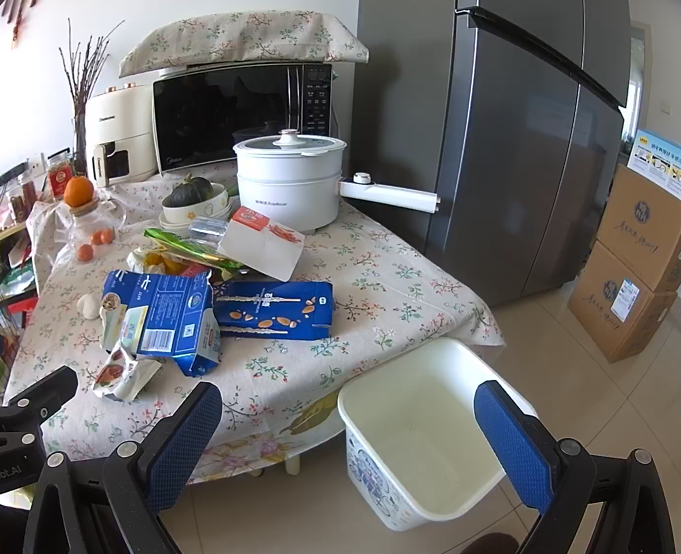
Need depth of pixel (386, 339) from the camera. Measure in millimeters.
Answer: 375 mm.
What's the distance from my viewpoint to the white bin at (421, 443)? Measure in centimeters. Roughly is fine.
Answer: 47 cm.
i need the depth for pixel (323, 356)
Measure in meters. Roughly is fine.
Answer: 0.35 m.
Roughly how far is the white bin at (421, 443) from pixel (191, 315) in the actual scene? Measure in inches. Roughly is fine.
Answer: 17 in.
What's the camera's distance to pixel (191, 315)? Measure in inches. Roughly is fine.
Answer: 13 in.
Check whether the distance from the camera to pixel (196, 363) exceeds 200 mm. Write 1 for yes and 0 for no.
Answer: 1
